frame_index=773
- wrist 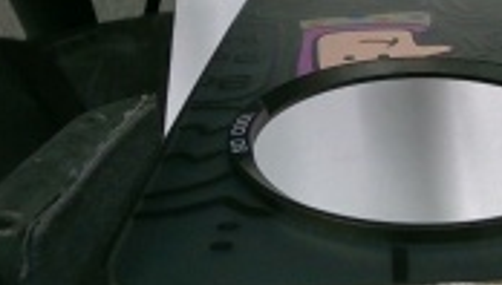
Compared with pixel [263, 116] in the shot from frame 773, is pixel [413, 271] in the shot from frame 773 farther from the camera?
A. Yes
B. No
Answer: B
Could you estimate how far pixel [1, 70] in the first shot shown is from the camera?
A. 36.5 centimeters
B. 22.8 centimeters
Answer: A
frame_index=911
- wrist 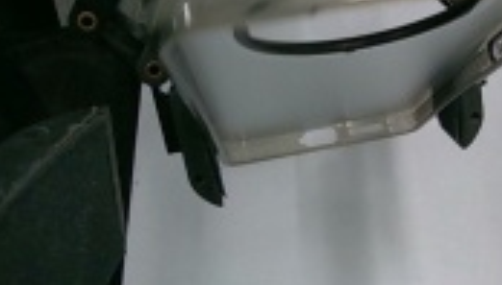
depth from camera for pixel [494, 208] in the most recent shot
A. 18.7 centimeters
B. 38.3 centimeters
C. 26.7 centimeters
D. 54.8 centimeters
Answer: C
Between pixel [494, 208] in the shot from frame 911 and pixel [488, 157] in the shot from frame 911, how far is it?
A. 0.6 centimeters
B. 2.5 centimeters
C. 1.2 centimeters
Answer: B
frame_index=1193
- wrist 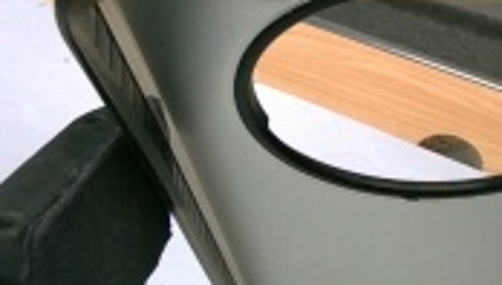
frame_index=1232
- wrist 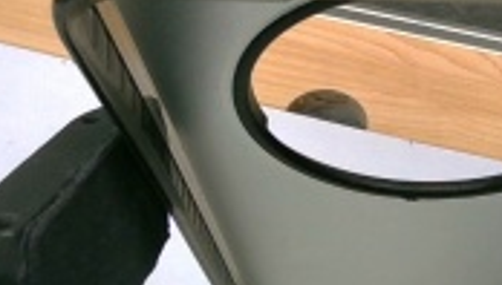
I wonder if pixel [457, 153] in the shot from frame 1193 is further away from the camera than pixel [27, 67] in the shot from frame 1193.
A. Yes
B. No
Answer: B
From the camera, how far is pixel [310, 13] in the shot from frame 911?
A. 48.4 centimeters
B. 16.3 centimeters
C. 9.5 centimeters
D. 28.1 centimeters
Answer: C
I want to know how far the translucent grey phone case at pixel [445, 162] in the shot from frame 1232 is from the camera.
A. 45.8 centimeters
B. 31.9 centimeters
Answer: B
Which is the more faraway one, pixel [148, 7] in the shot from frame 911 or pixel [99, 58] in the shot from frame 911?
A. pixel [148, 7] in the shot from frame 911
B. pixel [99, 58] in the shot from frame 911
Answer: B
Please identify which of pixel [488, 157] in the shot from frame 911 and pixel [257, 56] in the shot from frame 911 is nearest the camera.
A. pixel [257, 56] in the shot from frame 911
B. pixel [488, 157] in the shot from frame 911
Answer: A
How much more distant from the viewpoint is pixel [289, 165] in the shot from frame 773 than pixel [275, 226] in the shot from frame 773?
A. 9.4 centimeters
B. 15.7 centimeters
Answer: B
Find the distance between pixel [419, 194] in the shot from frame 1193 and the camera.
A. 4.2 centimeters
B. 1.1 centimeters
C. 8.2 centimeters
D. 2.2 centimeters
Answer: C
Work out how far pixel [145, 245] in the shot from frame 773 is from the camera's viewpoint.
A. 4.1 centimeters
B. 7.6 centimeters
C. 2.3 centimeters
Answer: B
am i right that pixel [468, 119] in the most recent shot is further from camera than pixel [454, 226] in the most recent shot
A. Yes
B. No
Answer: A
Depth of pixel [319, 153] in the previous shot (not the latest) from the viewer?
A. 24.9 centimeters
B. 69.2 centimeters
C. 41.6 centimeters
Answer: C
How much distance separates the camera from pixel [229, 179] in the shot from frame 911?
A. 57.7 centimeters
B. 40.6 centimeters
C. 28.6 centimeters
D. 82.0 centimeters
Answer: C
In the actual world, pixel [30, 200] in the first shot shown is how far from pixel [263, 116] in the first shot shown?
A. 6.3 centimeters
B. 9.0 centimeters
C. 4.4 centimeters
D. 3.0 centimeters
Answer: C
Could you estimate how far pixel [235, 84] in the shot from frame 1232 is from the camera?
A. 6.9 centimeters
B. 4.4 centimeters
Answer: A
